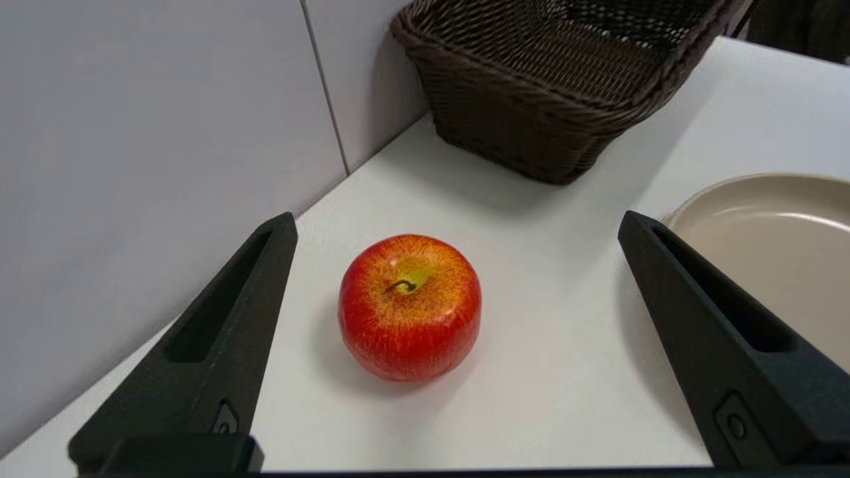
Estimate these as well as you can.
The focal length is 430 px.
the apple near 410,307 width (real):
3.0 inches
